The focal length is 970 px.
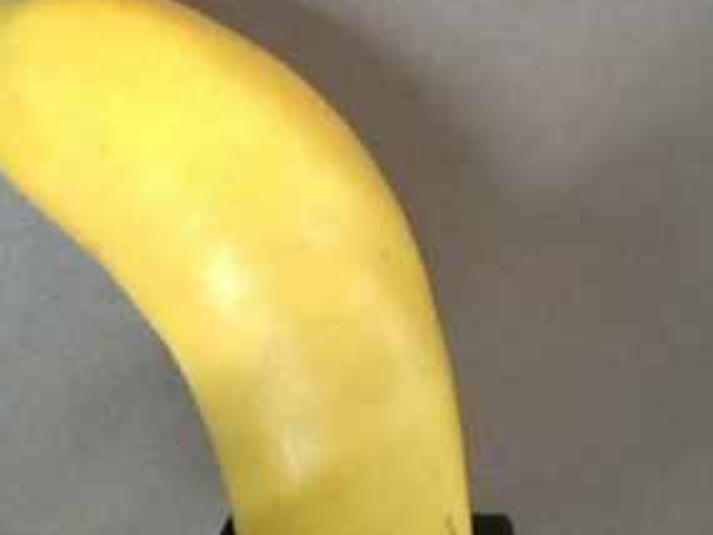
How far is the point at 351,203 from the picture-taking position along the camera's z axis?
0.12 meters

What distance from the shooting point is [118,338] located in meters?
0.18

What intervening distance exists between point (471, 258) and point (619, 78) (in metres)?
0.04

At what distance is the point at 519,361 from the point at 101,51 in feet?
0.30

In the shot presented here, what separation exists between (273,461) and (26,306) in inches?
3.11

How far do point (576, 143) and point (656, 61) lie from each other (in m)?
0.02

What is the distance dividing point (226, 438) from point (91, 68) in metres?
0.05

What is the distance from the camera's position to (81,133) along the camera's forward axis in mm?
125

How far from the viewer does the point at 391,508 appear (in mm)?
124

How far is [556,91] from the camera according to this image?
16.0 cm

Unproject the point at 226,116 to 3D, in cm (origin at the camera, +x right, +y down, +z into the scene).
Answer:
(-1.6, -1.9, 12.4)

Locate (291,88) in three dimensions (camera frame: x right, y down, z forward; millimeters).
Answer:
(-9, -24, 131)

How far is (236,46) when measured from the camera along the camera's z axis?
0.440 feet

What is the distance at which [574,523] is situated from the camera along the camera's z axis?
0.606ft

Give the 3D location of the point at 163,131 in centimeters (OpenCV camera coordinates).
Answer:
(-2.4, -1.7, 12.3)

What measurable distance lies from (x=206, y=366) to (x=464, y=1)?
7.4 centimetres

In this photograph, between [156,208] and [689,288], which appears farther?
[689,288]

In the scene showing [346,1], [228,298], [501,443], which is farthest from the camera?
[501,443]

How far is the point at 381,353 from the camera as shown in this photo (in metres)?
0.12

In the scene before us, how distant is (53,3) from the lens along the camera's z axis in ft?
0.44

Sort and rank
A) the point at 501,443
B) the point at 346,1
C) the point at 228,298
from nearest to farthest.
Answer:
the point at 228,298
the point at 346,1
the point at 501,443

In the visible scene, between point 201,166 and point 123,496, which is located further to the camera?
point 123,496
